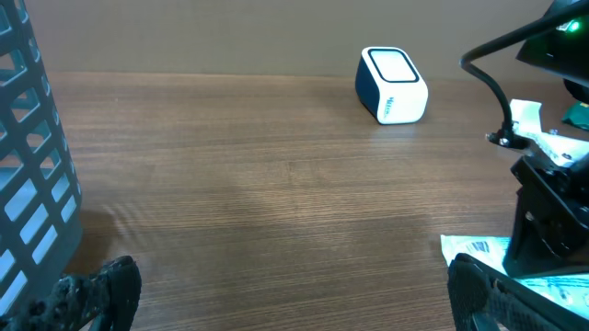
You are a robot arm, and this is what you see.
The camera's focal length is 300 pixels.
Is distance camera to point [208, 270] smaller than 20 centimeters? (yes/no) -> no
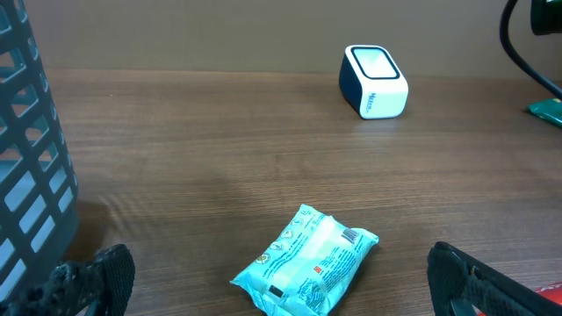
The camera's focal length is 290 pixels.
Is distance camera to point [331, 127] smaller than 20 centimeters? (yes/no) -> no
